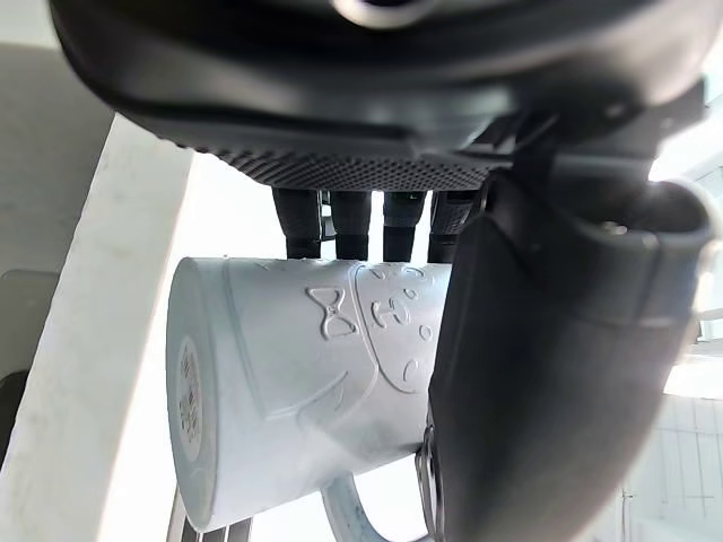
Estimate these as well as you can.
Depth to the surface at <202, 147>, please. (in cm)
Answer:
6.0 centimetres
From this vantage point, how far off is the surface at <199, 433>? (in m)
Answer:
0.078 metres
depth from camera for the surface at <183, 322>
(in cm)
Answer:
8.7 centimetres
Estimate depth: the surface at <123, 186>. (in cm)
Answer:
20.5 centimetres
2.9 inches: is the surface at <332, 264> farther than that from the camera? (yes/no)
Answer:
yes
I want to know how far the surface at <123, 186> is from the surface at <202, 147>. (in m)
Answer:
0.193 metres
